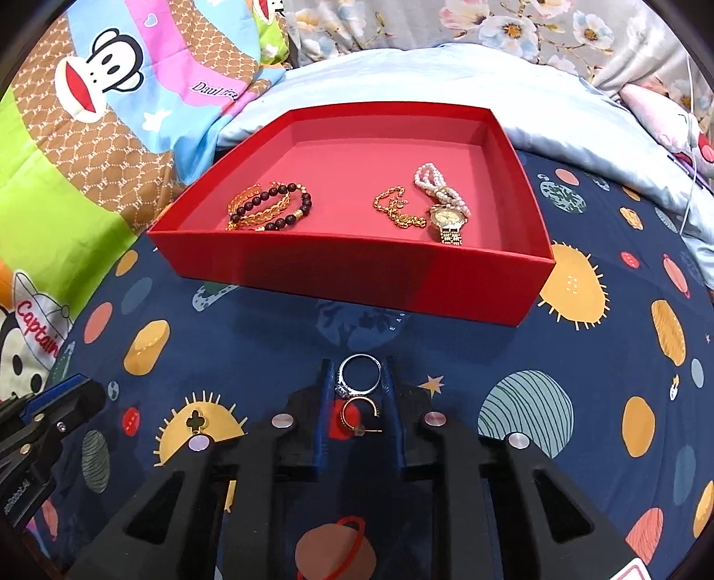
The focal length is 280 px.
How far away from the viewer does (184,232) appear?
13.6cm

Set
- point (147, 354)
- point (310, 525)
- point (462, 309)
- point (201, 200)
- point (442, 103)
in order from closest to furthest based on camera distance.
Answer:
point (310, 525)
point (462, 309)
point (147, 354)
point (201, 200)
point (442, 103)

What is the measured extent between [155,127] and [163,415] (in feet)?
1.503

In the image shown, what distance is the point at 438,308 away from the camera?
5.20 inches

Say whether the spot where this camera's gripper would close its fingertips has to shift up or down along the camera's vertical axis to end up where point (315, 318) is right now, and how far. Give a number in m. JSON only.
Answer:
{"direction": "up", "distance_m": 0.027}

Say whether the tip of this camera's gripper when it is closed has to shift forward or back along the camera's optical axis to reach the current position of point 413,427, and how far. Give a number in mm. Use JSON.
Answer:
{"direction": "back", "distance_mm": 52}

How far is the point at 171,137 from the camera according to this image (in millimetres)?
285

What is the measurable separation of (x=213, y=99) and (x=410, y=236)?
479mm

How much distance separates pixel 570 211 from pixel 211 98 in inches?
22.63

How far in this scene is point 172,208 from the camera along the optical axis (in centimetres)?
16.7

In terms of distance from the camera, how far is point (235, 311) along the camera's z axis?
6.24 inches

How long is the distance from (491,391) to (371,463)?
2.44 inches

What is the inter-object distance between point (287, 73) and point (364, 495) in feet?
3.013

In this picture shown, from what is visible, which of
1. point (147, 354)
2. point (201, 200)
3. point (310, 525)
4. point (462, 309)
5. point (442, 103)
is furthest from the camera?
point (442, 103)

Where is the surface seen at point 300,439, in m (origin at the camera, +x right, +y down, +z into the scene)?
(-0.017, 0.041, 0.073)

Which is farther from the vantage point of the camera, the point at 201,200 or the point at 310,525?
the point at 201,200

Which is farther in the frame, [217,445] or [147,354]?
[147,354]

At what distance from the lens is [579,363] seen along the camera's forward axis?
10.9 centimetres

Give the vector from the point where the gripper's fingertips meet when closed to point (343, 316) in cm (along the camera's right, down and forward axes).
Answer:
(-0.9, -2.8, 1.5)

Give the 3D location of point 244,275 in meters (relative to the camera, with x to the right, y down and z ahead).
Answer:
(-0.068, -0.015, 0.156)

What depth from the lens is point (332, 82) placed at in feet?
1.312

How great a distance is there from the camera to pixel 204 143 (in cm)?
32.4

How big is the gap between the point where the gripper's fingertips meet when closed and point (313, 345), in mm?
29

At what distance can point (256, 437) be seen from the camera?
0.068 meters

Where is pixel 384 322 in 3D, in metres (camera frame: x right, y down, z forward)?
(0.013, 0.011, 0.139)

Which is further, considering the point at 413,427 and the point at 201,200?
the point at 201,200

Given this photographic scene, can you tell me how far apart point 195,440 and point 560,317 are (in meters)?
0.178
